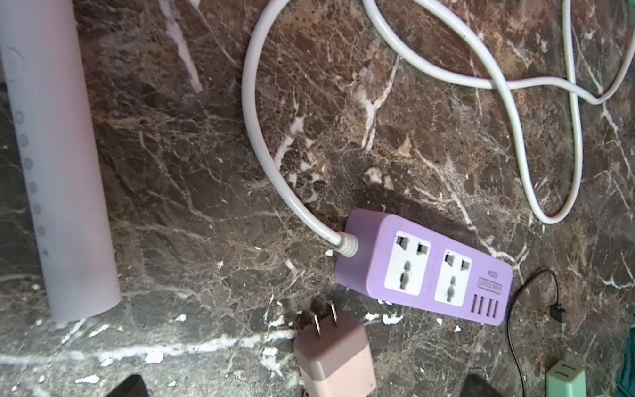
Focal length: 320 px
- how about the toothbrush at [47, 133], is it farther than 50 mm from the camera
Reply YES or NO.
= YES.
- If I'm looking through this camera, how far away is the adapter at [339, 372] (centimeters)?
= 18.0
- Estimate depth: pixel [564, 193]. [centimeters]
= 38.4
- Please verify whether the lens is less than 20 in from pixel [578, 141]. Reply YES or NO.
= YES.
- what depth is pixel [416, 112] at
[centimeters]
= 24.4
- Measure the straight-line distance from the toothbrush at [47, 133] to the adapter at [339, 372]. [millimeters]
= 174
